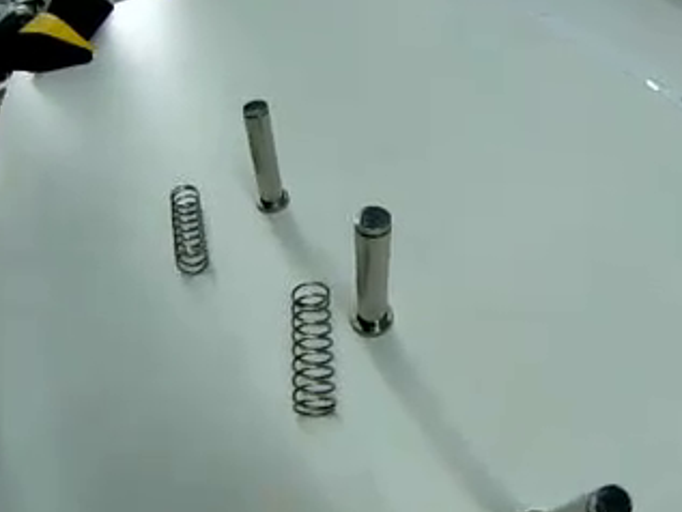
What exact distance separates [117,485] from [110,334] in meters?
0.069

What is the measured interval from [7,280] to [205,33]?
317mm

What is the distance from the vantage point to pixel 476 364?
0.165m

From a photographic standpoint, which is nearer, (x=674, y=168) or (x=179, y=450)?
(x=179, y=450)

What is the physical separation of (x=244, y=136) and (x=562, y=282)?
20.1 centimetres

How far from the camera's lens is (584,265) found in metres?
0.196

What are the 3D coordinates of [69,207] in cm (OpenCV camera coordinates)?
(-16.8, -3.6, 24.5)

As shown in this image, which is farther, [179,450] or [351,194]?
[351,194]

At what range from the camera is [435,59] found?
34.0 centimetres

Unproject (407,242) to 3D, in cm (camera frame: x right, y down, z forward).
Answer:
(3.1, -0.7, 20.8)

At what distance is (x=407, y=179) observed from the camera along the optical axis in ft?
0.779

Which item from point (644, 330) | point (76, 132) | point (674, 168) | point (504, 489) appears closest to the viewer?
point (504, 489)

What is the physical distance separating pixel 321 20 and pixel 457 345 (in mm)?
368

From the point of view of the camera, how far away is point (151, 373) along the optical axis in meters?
0.170

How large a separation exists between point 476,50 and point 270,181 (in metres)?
0.252

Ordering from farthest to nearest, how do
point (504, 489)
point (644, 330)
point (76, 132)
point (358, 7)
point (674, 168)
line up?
point (358, 7) → point (76, 132) → point (674, 168) → point (644, 330) → point (504, 489)

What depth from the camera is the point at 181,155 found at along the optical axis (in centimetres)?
26.6

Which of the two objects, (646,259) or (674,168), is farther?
(674,168)

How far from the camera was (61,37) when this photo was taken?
0.566 feet

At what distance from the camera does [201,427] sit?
15.4 centimetres

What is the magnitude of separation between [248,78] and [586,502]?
13.38 inches

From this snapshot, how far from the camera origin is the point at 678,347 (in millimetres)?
163

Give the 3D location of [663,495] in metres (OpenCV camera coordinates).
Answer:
(0.122, 0.087, 0.121)
